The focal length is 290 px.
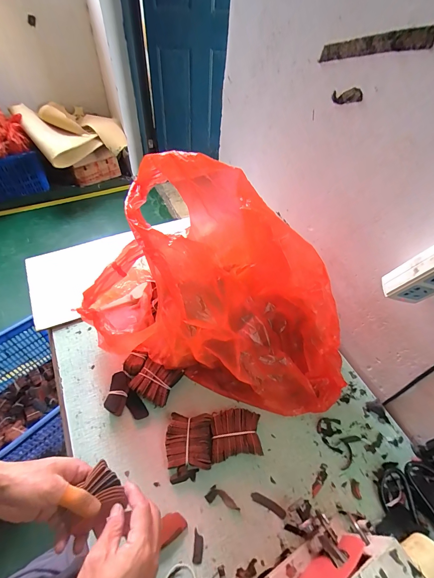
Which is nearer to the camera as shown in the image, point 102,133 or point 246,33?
point 246,33

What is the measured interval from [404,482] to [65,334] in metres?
0.663

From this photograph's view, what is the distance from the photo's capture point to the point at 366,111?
1.329 ft

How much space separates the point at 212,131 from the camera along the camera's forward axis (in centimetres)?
196.5

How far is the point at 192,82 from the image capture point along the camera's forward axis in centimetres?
159.4

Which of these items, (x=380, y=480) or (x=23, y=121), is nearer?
(x=380, y=480)

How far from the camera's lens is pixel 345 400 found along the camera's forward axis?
555 mm

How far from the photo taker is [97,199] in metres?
1.965

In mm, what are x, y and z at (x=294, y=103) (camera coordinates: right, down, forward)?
(139, -335, 516)

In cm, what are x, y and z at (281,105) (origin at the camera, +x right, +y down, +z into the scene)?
(12.2, -35.0, 54.3)

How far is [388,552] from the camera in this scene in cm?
30.8

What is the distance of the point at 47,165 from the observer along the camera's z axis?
1783mm

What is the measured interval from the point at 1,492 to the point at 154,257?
0.322 meters

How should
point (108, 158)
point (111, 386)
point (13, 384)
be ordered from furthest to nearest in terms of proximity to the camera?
point (108, 158)
point (13, 384)
point (111, 386)

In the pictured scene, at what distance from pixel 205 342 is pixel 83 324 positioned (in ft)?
0.952

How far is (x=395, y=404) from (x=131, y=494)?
0.483 m

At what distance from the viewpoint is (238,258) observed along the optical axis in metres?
0.506

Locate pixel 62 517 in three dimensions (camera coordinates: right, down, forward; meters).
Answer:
(-0.190, 0.282, 0.352)

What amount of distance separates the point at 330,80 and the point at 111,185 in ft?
6.472

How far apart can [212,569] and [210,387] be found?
0.820 feet

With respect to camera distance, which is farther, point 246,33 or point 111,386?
point 246,33

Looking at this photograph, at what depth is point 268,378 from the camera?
47.2cm

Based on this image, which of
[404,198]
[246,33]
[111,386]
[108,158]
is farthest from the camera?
[108,158]
